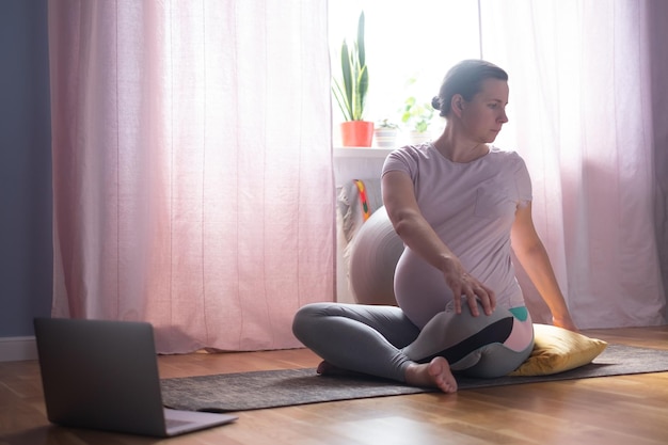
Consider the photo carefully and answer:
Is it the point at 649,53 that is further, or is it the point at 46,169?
the point at 649,53

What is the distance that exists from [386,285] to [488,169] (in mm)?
835

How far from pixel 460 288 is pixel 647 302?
91.9 inches

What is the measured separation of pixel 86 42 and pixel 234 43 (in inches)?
20.2

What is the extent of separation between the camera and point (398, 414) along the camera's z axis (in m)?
1.74

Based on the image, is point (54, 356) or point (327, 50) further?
point (327, 50)

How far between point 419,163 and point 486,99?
0.76 feet

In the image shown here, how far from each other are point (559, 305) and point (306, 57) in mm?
1375

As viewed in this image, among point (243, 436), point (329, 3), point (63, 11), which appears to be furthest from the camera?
point (329, 3)

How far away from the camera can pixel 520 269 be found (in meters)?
3.71

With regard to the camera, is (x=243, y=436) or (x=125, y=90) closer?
(x=243, y=436)

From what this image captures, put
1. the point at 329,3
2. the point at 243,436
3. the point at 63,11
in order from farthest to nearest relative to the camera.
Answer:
1. the point at 329,3
2. the point at 63,11
3. the point at 243,436

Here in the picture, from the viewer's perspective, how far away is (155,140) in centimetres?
308

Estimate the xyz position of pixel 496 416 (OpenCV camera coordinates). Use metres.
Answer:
(0.30, 0.36, 1.71)

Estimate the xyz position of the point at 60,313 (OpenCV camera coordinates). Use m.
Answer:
(-0.87, 0.29, 2.92)

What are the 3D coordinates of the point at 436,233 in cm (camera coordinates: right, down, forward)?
(26, 3, 232)

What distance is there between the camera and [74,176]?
294cm

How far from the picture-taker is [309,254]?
3291 millimetres

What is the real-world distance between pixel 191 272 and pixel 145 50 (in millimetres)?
761

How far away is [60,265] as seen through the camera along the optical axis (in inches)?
115

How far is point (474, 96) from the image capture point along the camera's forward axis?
7.60 ft

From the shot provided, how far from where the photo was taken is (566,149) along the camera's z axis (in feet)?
13.0

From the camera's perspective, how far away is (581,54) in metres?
3.97
